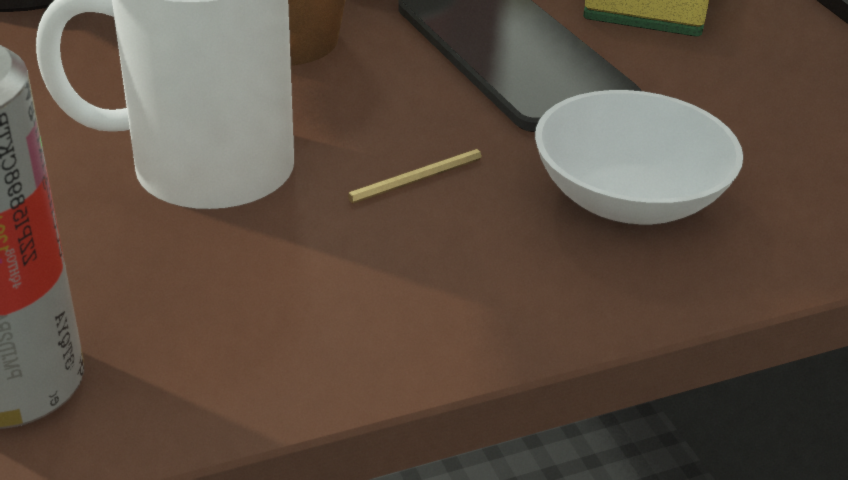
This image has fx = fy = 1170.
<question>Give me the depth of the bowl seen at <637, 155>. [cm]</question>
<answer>57.0 centimetres</answer>
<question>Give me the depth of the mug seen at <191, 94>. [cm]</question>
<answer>49.5 centimetres</answer>
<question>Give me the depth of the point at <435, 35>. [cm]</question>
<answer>65.6 centimetres</answer>
